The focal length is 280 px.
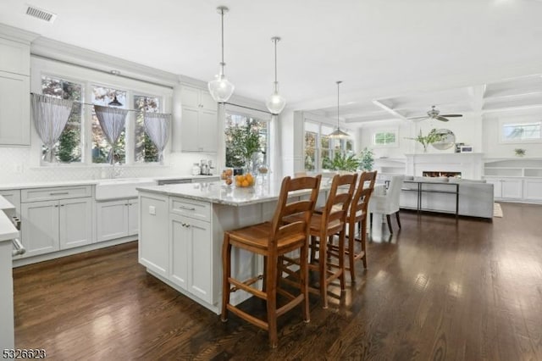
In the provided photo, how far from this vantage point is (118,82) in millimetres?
4527

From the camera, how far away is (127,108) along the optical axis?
4.71 meters

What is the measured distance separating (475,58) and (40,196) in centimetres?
613

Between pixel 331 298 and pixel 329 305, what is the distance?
13 centimetres

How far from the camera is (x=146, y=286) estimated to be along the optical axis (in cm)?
266

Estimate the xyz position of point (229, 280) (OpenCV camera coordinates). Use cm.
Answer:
(-30, 72, 203)

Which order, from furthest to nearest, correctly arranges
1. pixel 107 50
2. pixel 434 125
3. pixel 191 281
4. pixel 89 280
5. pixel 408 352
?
pixel 434 125
pixel 107 50
pixel 89 280
pixel 191 281
pixel 408 352

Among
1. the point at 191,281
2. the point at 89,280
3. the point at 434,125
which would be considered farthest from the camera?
the point at 434,125

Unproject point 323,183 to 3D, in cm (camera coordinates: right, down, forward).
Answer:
(67, 4, 356)

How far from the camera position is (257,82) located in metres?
5.55

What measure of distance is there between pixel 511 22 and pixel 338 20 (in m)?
1.95

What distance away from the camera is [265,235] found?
2.05 m

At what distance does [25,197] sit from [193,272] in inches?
92.5

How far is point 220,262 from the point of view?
2.18 metres

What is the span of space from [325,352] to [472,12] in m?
3.58

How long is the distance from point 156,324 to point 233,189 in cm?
125

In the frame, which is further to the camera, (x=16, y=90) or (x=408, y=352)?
(x=16, y=90)

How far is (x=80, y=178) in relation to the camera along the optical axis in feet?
13.7

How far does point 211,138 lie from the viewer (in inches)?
225

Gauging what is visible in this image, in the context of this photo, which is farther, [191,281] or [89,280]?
[89,280]

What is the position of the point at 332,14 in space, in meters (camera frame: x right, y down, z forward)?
(0.66, -1.79, 3.04)

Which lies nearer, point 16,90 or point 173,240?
point 173,240

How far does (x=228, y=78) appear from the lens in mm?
5285
